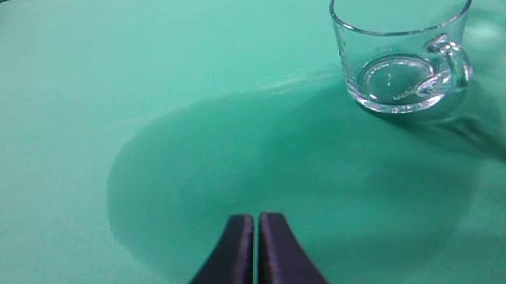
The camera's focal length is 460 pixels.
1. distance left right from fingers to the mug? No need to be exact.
91 mm right.
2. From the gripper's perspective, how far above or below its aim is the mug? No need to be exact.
23 mm up.
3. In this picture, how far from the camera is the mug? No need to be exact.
About 289 mm.
